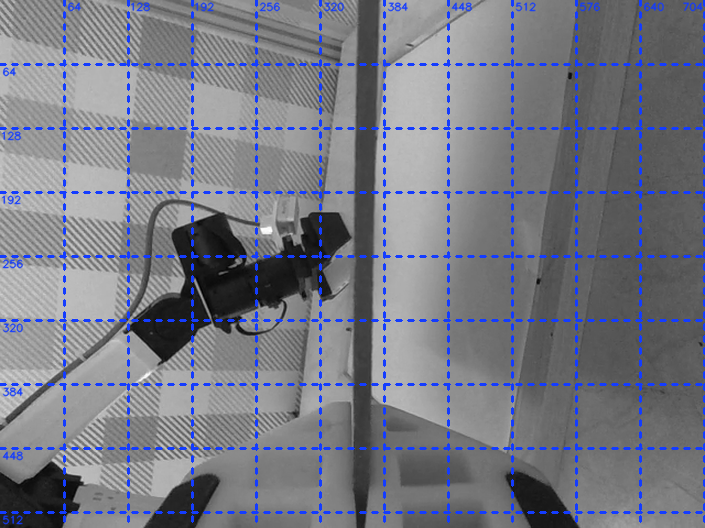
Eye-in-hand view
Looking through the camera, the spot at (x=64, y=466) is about 751 mm away.
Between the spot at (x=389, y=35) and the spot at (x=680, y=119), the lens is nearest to the spot at (x=680, y=119).
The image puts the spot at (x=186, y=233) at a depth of 487 mm.
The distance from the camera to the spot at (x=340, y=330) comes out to 667 mm.
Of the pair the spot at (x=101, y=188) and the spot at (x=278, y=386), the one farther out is the spot at (x=278, y=386).
